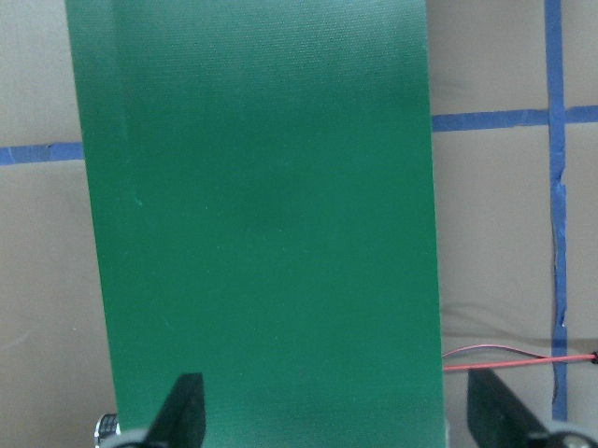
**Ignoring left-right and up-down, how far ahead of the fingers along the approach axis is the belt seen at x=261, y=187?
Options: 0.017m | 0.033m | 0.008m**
0.033m

